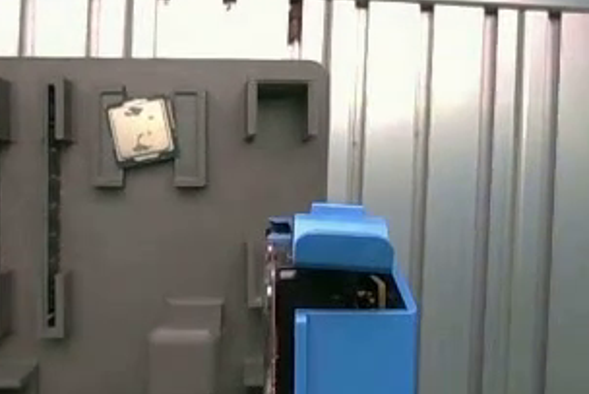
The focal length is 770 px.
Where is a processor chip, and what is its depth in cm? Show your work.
Pixel: (140, 125)
Endpoints: (137, 99), (146, 162)
Apparent size = √((146 − 137)² + (162 − 99)²) = 64 px
Actual size ≈ 3.6 cm
Distance from the camera = focal length × actual size / apparent size = 770 × 3.6 / 64 = 43.3 cm
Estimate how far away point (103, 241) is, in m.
0.444
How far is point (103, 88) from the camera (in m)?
0.435
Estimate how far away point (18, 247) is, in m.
0.440
